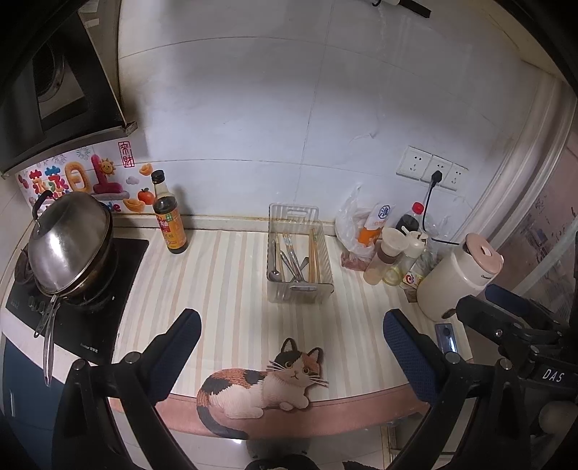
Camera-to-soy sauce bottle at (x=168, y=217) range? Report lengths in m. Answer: 0.461 m.
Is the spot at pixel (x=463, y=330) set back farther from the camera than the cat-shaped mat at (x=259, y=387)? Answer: Yes.
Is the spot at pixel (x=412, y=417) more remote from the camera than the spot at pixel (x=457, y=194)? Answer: No.
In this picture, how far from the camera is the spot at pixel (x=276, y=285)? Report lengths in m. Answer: 0.444 m.
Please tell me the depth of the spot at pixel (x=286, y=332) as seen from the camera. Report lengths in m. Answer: 0.466 m.
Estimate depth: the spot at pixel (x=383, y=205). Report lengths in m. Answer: 0.534 m.
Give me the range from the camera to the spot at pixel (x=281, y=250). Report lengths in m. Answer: 0.618 m.
